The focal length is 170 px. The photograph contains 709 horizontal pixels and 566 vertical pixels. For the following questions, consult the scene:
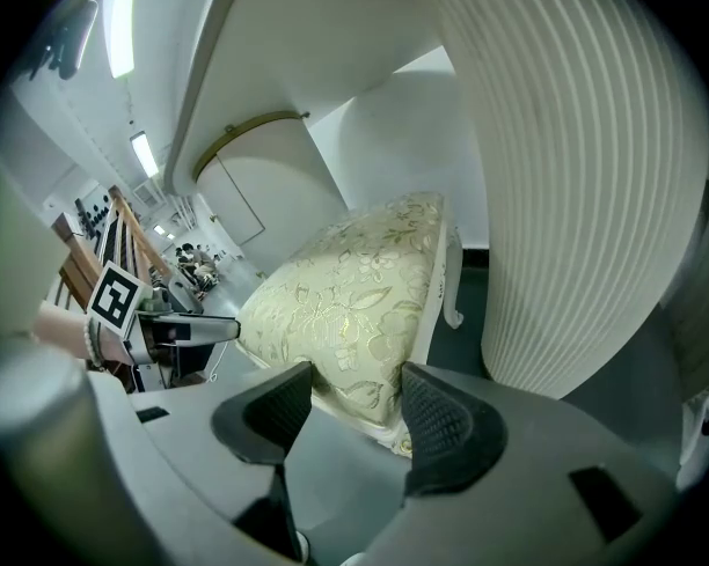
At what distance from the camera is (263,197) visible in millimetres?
383

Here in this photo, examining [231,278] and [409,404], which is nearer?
[409,404]

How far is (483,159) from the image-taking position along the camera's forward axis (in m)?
0.165

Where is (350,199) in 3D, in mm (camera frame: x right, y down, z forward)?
(-20, -395, 783)

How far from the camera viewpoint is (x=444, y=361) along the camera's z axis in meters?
0.418

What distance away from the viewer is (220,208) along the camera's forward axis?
0.392m

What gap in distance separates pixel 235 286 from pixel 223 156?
240.0 cm

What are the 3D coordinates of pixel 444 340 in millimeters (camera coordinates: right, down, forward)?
(260, 169, 461)

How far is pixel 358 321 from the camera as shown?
108mm

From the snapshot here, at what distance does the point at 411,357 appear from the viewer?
0.094 meters

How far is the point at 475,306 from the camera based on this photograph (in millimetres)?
485

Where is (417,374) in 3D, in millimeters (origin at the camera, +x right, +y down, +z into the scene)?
(30, 44, 75)

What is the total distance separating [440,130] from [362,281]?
1.899 ft

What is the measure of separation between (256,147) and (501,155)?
476 millimetres

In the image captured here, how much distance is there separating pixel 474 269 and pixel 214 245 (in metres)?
5.743

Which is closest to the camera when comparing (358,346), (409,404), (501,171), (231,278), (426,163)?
(409,404)

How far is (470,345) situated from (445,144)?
0.593 m

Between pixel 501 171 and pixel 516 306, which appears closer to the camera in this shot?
pixel 501 171

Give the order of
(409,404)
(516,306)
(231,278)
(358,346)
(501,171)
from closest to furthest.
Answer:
(409,404) → (358,346) → (501,171) → (516,306) → (231,278)

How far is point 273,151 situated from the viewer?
1.155 feet

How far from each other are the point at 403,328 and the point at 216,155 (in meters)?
0.518

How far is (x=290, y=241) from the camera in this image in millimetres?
455

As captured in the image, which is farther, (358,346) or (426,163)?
(426,163)
